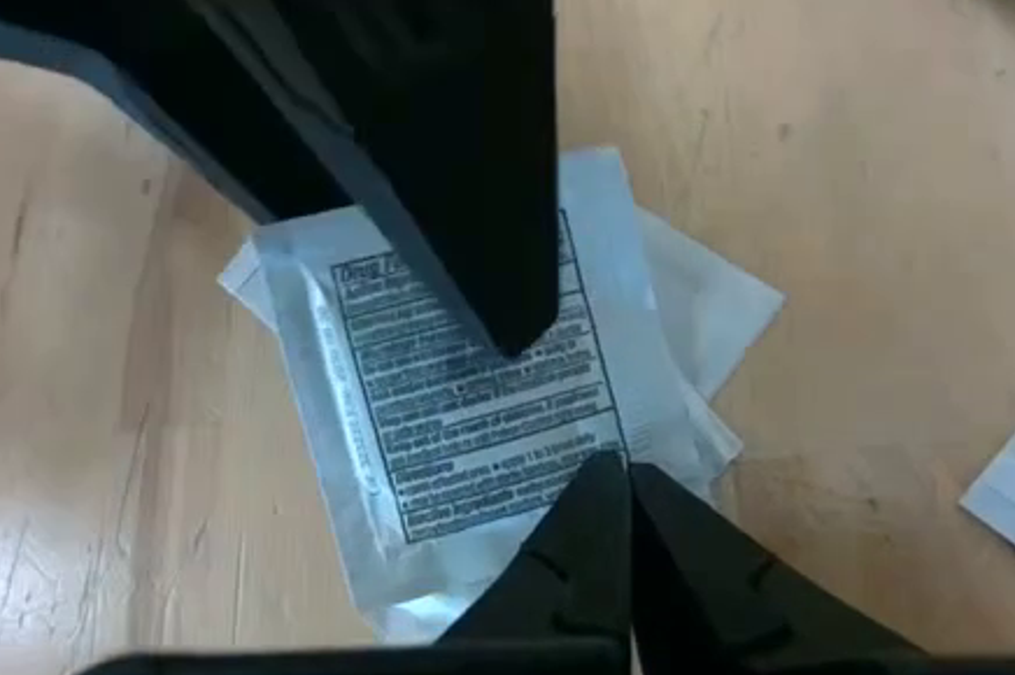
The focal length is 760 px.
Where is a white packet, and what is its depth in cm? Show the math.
Position in the image: (443, 480)
Edge pixels: (309, 434), (662, 341)
Size in the image = √((662 - 309)² + (434 - 341)²) = 365 px
Actual size ≈ 5.0 cm
Depth = focal length · actual size / size in the image = 760 · 5.0 / 365 = 10.4 cm
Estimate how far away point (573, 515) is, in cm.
8.6
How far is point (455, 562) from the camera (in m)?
0.100
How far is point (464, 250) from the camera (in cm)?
7.9
